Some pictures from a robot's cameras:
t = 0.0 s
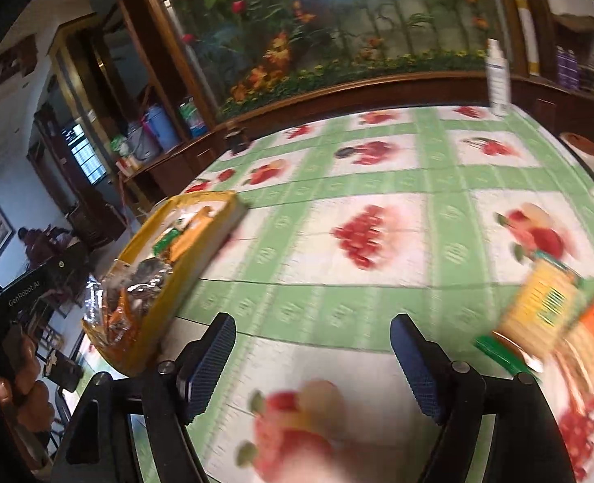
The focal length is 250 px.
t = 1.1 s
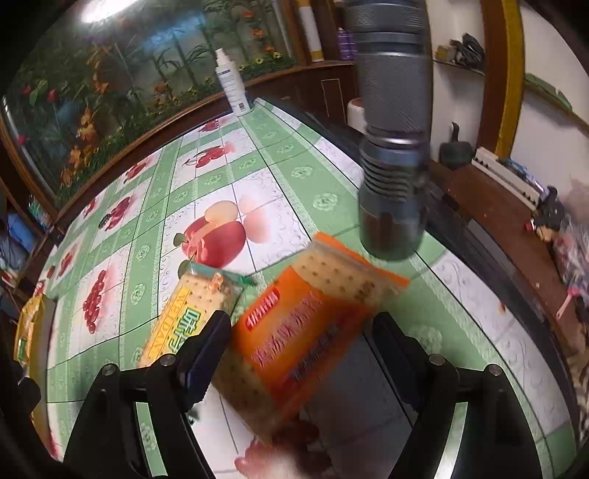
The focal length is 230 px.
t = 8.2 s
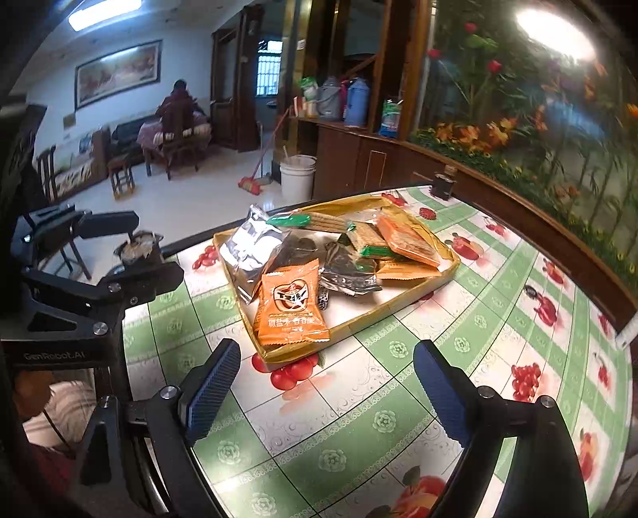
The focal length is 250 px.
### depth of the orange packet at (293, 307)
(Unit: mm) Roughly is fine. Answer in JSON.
{"estimate_mm": 226}

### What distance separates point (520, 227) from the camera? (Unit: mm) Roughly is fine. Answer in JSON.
{"estimate_mm": 937}

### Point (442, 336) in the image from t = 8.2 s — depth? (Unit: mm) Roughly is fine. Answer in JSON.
{"estimate_mm": 261}

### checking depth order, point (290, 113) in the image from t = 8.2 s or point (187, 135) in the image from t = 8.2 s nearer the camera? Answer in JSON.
{"estimate": "point (290, 113) in the image from t = 8.2 s"}

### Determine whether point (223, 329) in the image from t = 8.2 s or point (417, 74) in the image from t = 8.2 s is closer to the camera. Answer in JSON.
{"estimate": "point (223, 329) in the image from t = 8.2 s"}

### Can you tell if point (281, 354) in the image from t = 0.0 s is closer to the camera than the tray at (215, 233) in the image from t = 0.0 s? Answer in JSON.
{"estimate": true}

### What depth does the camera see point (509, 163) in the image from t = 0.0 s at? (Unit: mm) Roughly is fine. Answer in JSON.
{"estimate_mm": 246}

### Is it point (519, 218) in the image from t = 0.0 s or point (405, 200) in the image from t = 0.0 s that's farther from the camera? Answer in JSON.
{"estimate": "point (405, 200) in the image from t = 0.0 s"}

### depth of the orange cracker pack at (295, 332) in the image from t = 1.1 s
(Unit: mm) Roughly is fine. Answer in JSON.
{"estimate_mm": 109}

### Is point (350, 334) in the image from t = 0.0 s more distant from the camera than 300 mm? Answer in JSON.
{"estimate": false}

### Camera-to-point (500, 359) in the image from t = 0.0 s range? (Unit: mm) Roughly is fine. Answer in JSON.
{"estimate_mm": 111}

